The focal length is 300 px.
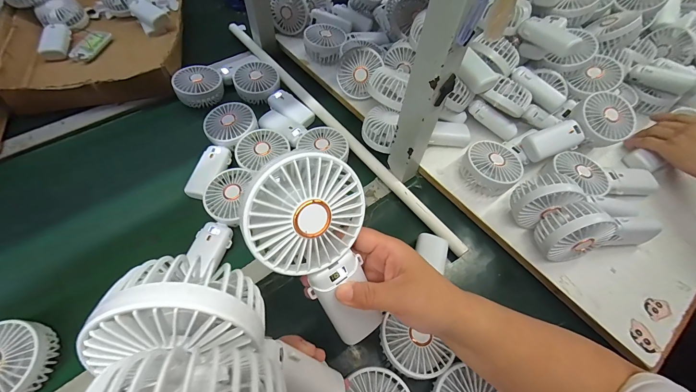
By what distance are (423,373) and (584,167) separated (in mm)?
386

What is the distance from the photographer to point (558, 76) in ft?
1.68

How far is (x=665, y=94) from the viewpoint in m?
0.56

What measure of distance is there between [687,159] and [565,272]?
277 millimetres

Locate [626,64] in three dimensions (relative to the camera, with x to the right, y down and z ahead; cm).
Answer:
(52.0, -24.6, 56.2)

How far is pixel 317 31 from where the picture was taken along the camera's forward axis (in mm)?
606

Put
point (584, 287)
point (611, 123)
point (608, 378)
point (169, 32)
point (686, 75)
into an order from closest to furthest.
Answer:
point (608, 378)
point (584, 287)
point (611, 123)
point (686, 75)
point (169, 32)

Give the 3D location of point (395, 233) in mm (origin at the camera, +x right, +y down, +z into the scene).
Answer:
(73, 58, 468)

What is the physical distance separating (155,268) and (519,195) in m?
0.43

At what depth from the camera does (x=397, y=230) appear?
1.536ft

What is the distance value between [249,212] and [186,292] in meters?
0.06

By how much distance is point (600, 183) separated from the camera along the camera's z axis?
0.46 m

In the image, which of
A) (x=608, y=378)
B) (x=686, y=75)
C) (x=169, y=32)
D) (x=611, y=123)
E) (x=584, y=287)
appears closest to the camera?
(x=608, y=378)

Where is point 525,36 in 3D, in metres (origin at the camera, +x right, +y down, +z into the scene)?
(0.293, -0.264, 0.497)

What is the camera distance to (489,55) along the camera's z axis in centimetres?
49.5

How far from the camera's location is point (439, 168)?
1.666 feet

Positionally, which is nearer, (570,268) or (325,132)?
(570,268)

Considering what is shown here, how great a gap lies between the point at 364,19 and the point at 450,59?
0.42 m

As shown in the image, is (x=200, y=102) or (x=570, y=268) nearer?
(x=570, y=268)

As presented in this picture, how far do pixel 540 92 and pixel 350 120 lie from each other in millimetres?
322

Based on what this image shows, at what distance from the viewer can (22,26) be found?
0.63 metres

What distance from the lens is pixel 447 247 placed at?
437 mm

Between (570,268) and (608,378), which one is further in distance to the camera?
(570,268)
